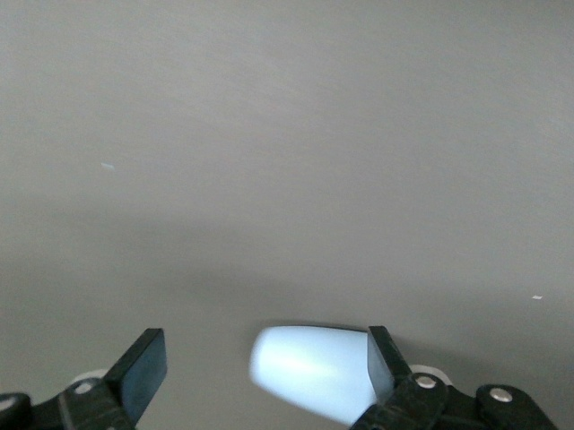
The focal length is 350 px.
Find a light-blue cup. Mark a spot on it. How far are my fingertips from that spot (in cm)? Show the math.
Where the fingertips would meet: at (268, 350), depth ≈ 16.4 cm
Light-blue cup: at (313, 372), depth ≈ 29.0 cm
Ahead = object depth - fingertip depth = 29.0 - 16.4 = 12.6 cm
Right of the fingertips ≈ 3.0 cm
Down from the fingertips ≈ 6.6 cm
Total distance = sqrt(ahead^2 + right^2 + down^2) = sqrt(12.6^2 + 3.0^2 + 6.6^2) = 14.5 cm
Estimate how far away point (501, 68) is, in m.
0.29
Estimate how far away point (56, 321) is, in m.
0.43
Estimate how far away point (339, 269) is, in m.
0.34
